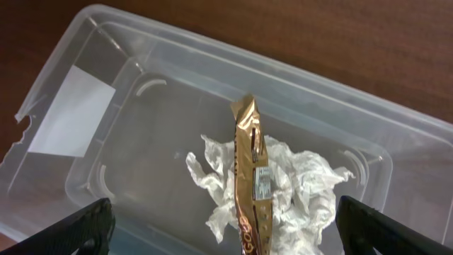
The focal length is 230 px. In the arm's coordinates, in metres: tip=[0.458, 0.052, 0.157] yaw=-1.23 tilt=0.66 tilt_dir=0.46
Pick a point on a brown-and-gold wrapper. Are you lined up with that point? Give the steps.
Brown-and-gold wrapper: pixel (251, 178)
Spot straight below the gripper: (236, 190)
Offset right in the picture ≈ 0.014 m
Offset up in the picture ≈ 0.012 m
Picture right, in the arm's axes = (cos(yaw), sin(yaw)) = (cos(-1.23), sin(-1.23)) = (0.334, -0.942)
Picture up, in the arm's axes = (-sin(yaw), cos(yaw)) = (0.942, 0.334)
Move = offset right · picture right + offset up · picture up = 0.014 · (0.334, -0.942) + 0.012 · (0.942, 0.334) = (0.016, -0.009) m
New position = tip + move = (0.458, 0.052) + (0.016, -0.009) = (0.474, 0.043) m
Distance to move = √(0.016² + (-0.009)²) = 0.018 m
Lined up (within 0.02 m)? 0.018 < 0.02, so yes
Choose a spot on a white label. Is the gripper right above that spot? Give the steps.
White label: pixel (71, 114)
Spot straight below the gripper: (236, 190)
Offset right in the picture ≈ -0.155 m
Offset up in the picture ≈ 0.068 m
Picture right, in the arm's axes = (cos(yaw), sin(yaw)) = (cos(-1.23), sin(-1.23)) = (0.334, -0.942)
Picture up, in the arm's axes = (-sin(yaw), cos(yaw)) = (0.942, 0.334)
Move = offset right · picture right + offset up · picture up = -0.155 · (0.334, -0.942) + 0.068 · (0.942, 0.334) = (0.012, 0.169) m
New position = tip + move = (0.458, 0.052) + (0.012, 0.169) = (0.470, 0.221) m
Distance to move = √(0.012² + 0.169²) = 0.169 m
Lined up (within 0.02 m)? 0.169 ≥ 0.02, so no
